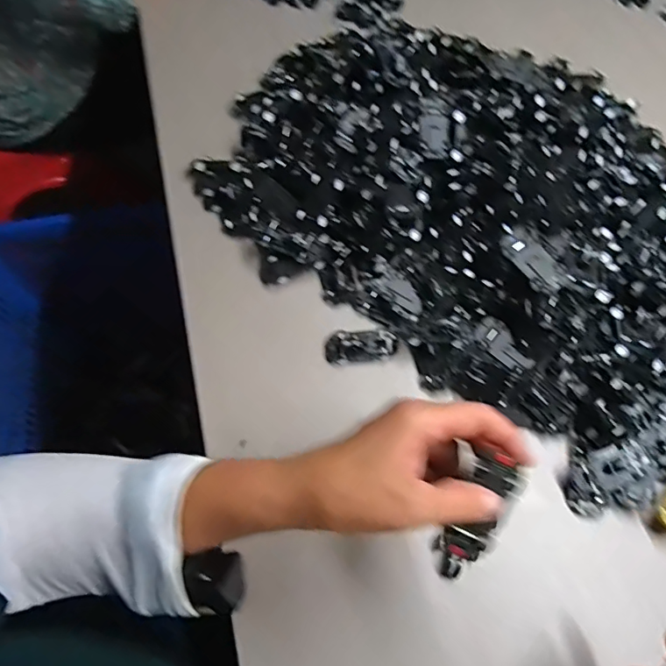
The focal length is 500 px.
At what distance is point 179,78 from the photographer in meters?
0.642

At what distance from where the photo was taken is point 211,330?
471mm

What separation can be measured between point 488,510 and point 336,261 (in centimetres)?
29.3

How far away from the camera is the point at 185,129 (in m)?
0.606

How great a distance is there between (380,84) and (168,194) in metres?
0.259

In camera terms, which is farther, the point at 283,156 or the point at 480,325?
the point at 283,156

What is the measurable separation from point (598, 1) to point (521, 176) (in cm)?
51.6

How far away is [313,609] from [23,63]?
100.7cm

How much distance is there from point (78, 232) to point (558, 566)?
1024 millimetres

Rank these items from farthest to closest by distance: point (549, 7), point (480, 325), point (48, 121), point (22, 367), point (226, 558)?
point (22, 367) → point (48, 121) → point (549, 7) → point (480, 325) → point (226, 558)

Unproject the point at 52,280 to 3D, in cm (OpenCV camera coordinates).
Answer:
(-58.5, -10.8, 107.8)

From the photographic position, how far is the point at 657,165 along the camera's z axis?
520 millimetres

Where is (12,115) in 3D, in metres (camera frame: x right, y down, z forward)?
(-0.583, -0.398, 0.956)

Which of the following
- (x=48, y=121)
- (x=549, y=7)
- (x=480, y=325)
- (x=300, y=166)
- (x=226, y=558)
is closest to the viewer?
(x=226, y=558)

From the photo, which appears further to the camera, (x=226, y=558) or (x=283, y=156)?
(x=283, y=156)

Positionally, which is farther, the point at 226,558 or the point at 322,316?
the point at 322,316

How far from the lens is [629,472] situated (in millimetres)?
387

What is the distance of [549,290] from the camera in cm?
40.9

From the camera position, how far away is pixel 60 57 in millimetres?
927

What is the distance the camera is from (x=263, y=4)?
0.751m

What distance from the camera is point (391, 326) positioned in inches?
18.55

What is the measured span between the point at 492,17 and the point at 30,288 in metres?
1.000

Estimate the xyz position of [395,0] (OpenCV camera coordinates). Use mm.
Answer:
(92, -477, 723)
